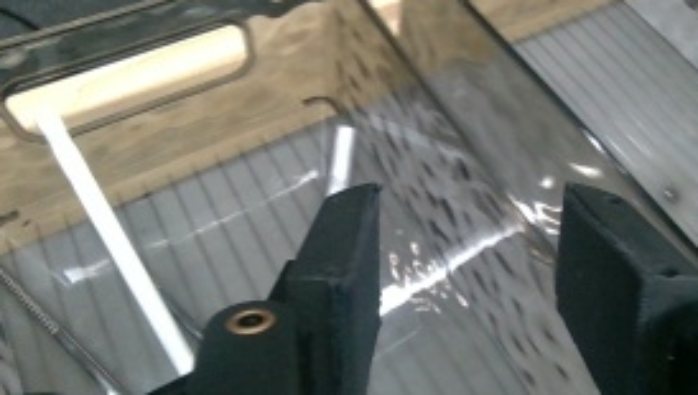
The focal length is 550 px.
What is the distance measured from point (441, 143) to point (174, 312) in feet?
0.377

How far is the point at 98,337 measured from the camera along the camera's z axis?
0.677ft

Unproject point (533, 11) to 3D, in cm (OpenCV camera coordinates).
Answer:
(10.1, -10.2, 29.0)

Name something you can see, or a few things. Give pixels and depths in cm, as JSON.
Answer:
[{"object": "chopstick", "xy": [115, 238], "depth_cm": 22.6}]

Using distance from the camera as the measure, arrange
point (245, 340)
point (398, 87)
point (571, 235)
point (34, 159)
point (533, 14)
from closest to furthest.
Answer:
point (245, 340) → point (571, 235) → point (398, 87) → point (34, 159) → point (533, 14)

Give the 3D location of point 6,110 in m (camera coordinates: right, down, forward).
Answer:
(-0.111, -0.029, 0.196)

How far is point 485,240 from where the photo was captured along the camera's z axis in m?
0.177

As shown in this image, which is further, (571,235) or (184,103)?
(184,103)

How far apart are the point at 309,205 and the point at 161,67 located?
0.247 feet

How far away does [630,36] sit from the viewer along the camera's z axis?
0.945ft

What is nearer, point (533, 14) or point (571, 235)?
point (571, 235)

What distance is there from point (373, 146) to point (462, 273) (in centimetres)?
6.8

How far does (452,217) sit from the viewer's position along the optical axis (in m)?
0.193

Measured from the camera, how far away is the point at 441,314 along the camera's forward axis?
20.8cm

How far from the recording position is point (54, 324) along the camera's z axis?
8.21 inches

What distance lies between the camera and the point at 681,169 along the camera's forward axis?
0.799 ft

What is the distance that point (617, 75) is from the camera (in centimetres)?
27.4

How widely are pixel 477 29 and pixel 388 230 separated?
8.7cm
